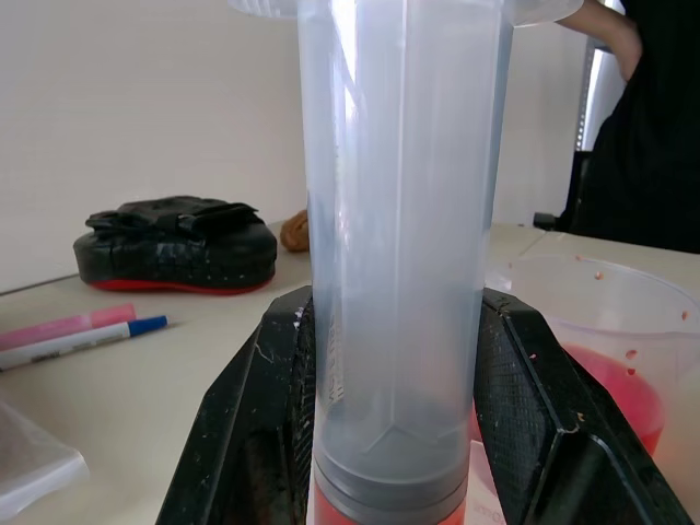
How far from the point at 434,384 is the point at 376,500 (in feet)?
0.087

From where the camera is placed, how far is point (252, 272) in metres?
0.455

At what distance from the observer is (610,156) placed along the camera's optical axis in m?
0.827

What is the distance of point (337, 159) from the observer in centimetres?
7.4

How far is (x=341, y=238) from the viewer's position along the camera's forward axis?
7.7 cm

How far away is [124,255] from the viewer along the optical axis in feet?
1.418

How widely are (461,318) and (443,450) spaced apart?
27mm

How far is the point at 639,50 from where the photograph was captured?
0.797 meters

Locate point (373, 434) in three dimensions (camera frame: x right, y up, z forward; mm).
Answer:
(5, -33, 83)

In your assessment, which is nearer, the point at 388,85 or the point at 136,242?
the point at 388,85

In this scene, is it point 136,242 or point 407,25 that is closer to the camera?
point 407,25

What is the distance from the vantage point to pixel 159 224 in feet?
1.412

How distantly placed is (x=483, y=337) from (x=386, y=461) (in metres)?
0.031

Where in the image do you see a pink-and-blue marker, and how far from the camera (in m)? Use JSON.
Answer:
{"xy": [77, 338], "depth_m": 0.341}

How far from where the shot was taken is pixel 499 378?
7.5 centimetres

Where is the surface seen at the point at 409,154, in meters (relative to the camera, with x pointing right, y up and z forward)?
(0.010, 0.018, 0.070)

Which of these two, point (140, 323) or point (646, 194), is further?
point (646, 194)

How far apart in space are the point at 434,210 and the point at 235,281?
394 millimetres
